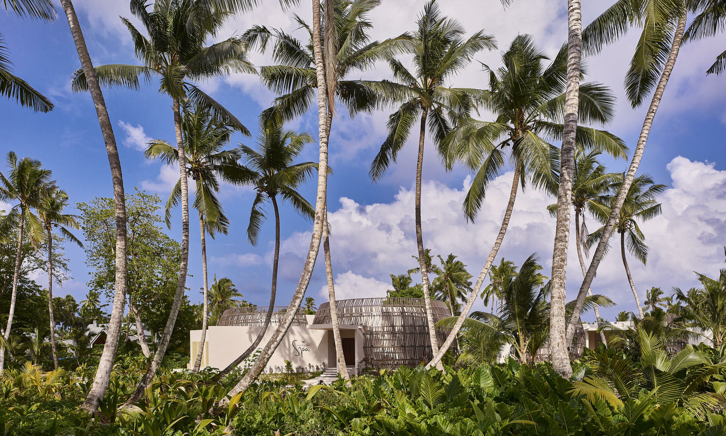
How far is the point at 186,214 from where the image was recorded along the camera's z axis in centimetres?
1132

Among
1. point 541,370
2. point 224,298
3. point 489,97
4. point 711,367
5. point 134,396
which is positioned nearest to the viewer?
point 711,367

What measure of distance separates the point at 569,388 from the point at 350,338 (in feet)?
59.2

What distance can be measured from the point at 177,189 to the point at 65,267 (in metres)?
10.4

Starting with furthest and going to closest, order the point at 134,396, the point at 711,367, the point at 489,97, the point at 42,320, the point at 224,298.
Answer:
the point at 224,298 > the point at 42,320 > the point at 489,97 > the point at 134,396 > the point at 711,367

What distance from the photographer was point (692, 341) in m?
19.9

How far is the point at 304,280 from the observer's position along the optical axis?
772cm

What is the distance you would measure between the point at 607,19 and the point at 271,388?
10114 millimetres

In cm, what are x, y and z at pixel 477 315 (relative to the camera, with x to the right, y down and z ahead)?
(324, 278, 1276)

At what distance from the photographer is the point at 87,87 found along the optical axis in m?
11.6

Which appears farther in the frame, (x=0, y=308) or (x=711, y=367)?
(x=0, y=308)

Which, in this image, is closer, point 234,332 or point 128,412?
point 128,412

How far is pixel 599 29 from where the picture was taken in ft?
32.4

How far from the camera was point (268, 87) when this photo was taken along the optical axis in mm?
13422

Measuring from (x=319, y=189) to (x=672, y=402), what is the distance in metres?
6.21

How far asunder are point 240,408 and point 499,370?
10.7 feet

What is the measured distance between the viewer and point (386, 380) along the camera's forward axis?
5059 millimetres

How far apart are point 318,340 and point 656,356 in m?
15.6

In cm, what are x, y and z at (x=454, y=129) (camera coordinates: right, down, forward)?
(286, -279, 1410)

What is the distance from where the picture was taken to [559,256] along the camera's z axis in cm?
680

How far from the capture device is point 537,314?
11.1 meters

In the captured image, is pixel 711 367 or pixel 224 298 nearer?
pixel 711 367

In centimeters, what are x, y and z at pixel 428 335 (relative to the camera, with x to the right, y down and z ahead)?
(267, 481, 1842)
